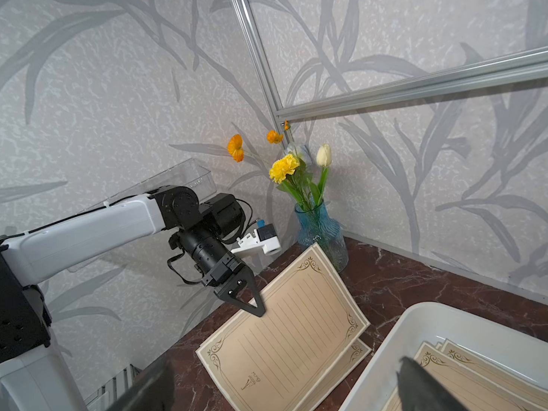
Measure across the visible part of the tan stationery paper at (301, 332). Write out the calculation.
Actual size ≈ 27.0 cm
Opposite edges: (227, 399), (347, 291)
Apparent size = √((347 − 227)² + (399 − 291)²) = 161 px
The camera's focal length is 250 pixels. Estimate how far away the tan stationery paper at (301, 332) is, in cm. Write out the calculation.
Depth = focal length × actual size / apparent size = 250 × 27.0 / 161 = 41.9 cm
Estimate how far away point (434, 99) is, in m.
0.461
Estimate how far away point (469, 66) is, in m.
0.386
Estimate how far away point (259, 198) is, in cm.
84.7
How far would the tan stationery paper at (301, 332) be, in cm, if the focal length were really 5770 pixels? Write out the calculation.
Depth = focal length × actual size / apparent size = 5770 × 27.0 / 161 = 967.6 cm
